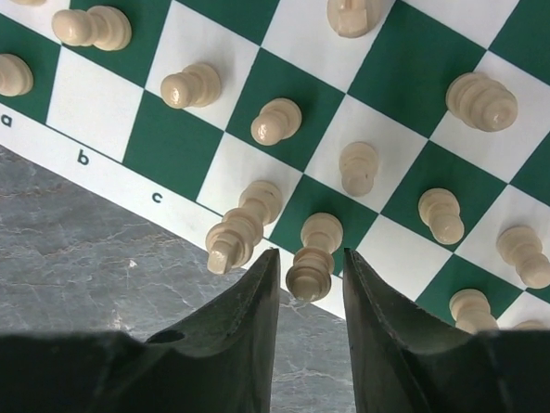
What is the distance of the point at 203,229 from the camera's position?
191 mm

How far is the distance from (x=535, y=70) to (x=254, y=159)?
11.1 centimetres

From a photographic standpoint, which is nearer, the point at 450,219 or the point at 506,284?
the point at 450,219

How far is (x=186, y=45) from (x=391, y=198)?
0.333 feet

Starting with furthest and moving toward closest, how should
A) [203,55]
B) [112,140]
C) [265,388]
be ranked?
[112,140] → [203,55] → [265,388]

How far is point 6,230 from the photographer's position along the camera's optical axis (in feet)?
0.723

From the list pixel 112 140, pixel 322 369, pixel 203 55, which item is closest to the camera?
pixel 203 55

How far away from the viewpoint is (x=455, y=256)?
16.7cm

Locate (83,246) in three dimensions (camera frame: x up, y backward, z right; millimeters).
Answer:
(-20, -213, -97)

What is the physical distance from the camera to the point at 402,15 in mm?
137

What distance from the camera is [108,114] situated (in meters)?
0.179

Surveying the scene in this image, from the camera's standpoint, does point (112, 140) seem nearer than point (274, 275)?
No

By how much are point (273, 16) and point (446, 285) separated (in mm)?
134

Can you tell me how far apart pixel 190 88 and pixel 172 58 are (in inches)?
1.12

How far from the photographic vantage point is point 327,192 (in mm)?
170

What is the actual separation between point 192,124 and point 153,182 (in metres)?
0.034

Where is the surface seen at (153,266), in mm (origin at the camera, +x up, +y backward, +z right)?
(-31, -208, -61)

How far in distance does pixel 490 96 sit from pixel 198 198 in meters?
0.126

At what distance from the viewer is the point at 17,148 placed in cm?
19.7

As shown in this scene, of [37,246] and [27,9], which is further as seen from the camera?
[37,246]

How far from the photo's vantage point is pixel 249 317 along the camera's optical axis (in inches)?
3.45

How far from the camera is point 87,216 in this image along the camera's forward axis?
205 mm

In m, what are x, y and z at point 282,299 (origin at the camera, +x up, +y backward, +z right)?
(-0.046, -0.198, 0.004)
